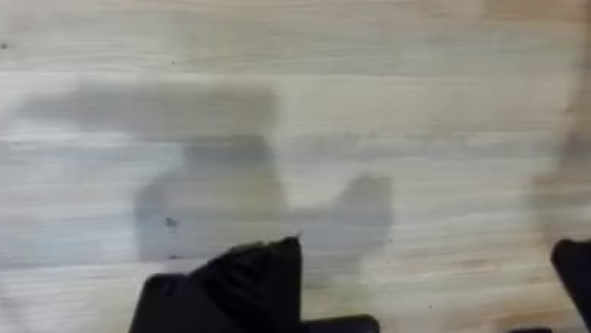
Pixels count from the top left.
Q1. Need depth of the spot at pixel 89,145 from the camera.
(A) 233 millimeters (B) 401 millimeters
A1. (B) 401 millimeters

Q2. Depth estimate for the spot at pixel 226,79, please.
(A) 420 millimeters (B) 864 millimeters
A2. (A) 420 millimeters

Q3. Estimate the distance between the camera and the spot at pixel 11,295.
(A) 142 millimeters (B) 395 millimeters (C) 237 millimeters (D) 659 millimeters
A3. (B) 395 millimeters

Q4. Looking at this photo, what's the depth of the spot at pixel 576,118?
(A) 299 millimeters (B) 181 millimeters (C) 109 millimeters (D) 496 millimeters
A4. (D) 496 millimeters

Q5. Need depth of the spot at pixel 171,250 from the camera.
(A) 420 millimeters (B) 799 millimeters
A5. (A) 420 millimeters

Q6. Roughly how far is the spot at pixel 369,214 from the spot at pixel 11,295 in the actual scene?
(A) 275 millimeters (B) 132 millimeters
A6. (A) 275 millimeters

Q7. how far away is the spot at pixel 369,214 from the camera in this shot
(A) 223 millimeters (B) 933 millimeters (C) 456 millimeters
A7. (C) 456 millimeters

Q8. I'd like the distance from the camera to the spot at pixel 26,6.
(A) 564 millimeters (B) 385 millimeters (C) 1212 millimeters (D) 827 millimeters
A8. (B) 385 millimeters

